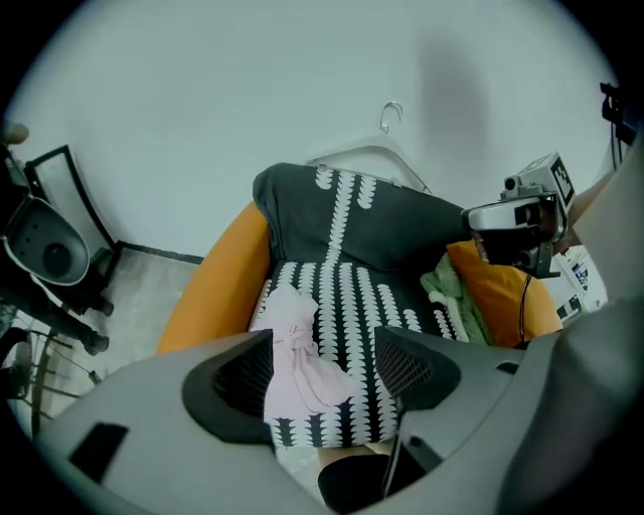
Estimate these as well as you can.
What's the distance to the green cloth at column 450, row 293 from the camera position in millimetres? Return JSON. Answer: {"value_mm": 442}
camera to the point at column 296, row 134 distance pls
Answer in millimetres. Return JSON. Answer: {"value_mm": 479}
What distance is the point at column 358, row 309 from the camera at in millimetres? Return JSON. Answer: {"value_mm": 418}
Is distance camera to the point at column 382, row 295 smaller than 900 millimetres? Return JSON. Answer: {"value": true}
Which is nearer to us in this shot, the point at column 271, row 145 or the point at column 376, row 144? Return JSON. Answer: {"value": "point at column 376, row 144"}
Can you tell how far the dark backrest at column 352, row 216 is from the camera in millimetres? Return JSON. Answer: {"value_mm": 466}
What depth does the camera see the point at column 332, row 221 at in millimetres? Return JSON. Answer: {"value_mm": 475}
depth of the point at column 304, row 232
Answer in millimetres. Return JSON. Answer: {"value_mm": 491}
